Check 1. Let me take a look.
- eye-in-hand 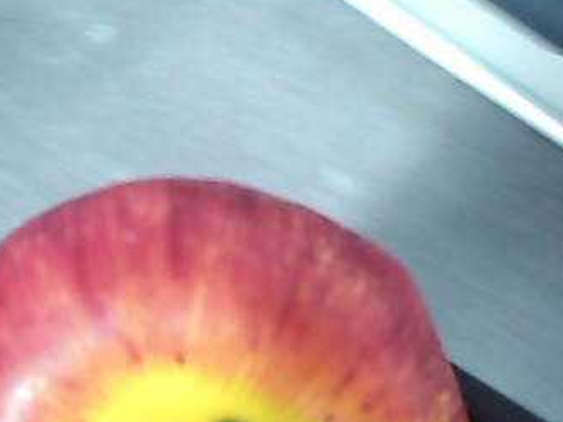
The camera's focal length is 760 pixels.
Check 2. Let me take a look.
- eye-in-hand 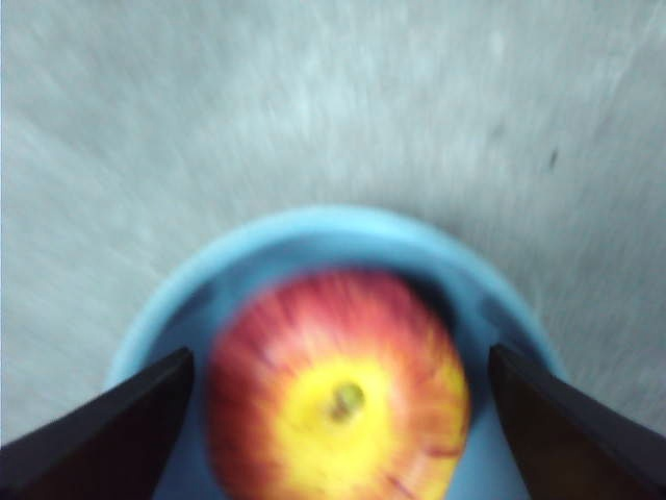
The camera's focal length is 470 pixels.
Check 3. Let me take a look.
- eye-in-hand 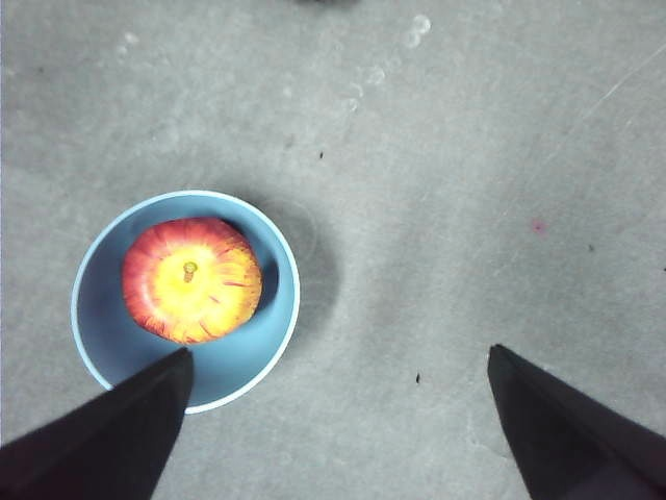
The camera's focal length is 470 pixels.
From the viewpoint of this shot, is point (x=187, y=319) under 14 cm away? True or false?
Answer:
False.
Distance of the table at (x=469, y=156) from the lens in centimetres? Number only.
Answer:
33.6
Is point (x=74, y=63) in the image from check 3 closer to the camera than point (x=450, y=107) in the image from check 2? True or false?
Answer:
False.
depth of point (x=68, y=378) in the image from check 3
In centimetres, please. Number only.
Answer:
29.3
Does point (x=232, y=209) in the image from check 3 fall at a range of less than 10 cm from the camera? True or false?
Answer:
False.
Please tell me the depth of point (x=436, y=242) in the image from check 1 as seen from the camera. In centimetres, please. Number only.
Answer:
31.7
